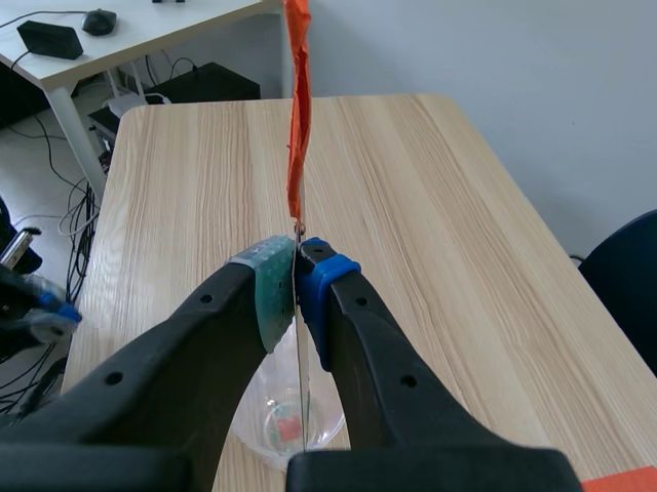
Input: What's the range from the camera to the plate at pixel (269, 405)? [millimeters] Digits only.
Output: 386
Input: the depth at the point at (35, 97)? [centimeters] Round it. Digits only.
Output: 179
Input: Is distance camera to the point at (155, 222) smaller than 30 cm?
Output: no
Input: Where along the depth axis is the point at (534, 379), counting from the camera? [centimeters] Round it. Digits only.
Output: 42
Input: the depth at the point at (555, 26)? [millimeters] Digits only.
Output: 767
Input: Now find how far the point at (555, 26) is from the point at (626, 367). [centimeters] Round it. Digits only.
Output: 66
